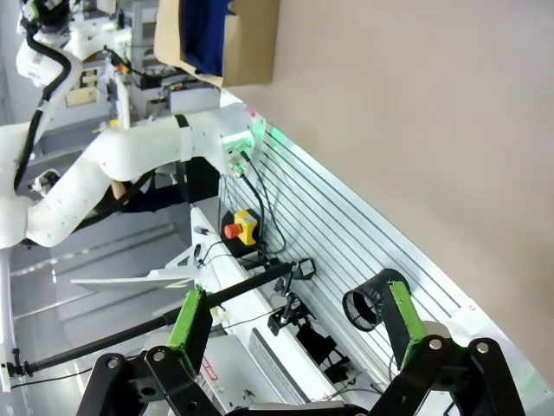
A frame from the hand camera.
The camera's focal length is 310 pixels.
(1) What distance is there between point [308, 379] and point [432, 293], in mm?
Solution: 430 millimetres.
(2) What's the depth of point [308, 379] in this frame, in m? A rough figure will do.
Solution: 0.74 metres.
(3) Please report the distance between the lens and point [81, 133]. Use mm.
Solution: 4086 millimetres.
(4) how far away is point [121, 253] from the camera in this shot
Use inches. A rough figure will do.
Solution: 143 inches.
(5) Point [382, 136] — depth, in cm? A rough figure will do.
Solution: 33 centimetres.
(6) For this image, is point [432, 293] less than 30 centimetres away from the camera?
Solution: Nope.
